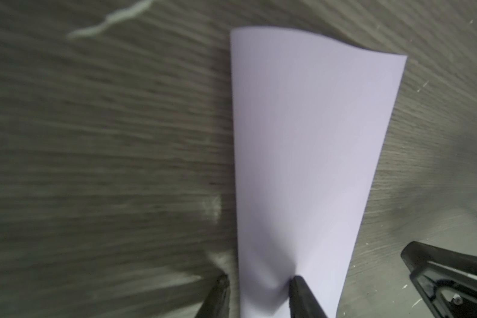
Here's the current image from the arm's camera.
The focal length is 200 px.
what correction lines the end effector up with the paper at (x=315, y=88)? horizontal and vertical
(in centimeters) Return JSON. Count right and down as positive.

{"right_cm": 2.2, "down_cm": -8.0}

Determine the axial distance between the fingertips and the paper. (in centimeters) Return JSON.

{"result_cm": 1.7}

